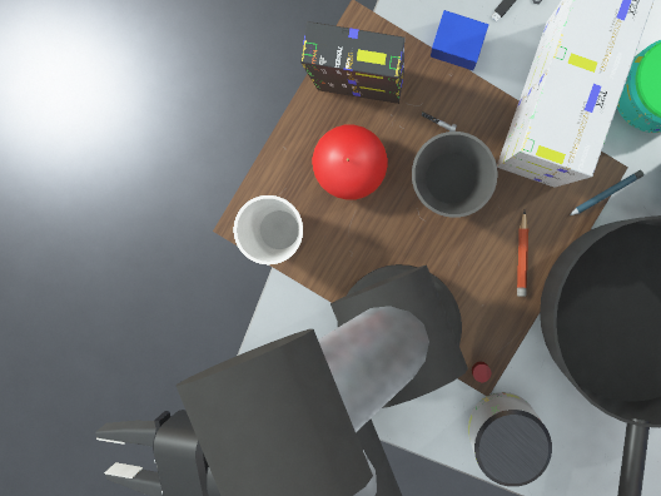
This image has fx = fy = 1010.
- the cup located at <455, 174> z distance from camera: 104.4 cm
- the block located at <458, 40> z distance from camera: 99.2 cm
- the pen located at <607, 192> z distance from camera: 102.9 cm
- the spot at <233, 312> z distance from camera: 170.6 cm
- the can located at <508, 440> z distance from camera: 94.0 cm
